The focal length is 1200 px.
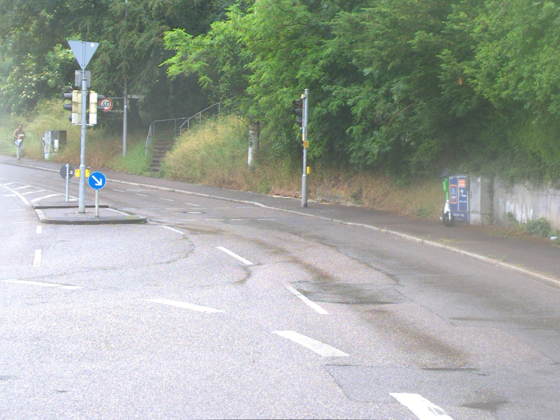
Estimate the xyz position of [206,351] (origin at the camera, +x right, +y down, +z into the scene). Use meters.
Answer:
(-0.63, 1.21, 10.30)

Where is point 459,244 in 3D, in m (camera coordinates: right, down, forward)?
(3.30, 0.63, 22.02)

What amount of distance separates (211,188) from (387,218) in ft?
42.8

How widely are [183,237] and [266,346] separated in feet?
43.5

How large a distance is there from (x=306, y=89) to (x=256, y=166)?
757 cm

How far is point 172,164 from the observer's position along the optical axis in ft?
154

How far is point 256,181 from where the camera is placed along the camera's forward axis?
41.3 meters

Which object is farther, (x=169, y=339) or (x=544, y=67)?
(x=544, y=67)

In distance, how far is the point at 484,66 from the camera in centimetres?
2386

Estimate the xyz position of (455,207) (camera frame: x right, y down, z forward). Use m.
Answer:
(4.21, -0.07, 28.74)

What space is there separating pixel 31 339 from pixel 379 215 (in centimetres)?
2010

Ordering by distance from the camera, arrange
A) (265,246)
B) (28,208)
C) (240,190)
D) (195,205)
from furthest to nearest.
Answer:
(240,190) > (195,205) > (28,208) > (265,246)

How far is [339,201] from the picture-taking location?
117 ft

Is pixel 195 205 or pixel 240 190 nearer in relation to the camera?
pixel 195 205

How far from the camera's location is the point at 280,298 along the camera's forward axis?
1446cm

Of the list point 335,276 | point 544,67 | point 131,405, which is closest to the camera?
point 131,405

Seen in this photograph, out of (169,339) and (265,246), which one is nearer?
(169,339)

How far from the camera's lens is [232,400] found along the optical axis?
8.26 meters

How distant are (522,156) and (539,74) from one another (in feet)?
16.8

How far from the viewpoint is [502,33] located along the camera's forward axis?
22111 millimetres

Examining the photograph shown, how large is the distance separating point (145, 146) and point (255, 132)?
33.2 feet

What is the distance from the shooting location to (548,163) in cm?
2384

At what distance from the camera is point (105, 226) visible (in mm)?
26079
